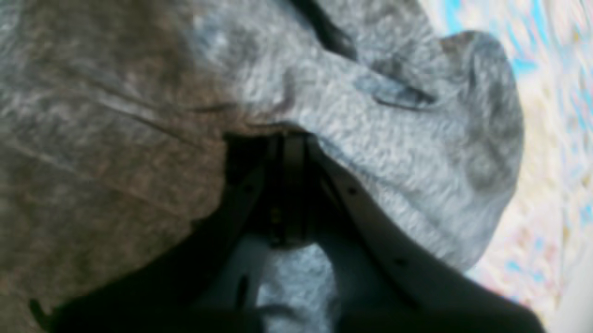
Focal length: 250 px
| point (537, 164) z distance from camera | 17cm |
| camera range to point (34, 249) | 9cm |
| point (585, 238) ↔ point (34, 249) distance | 35cm |
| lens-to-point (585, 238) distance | 20cm |
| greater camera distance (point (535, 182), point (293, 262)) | Point (535, 182) |
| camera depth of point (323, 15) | 10cm |
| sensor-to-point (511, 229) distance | 17cm |
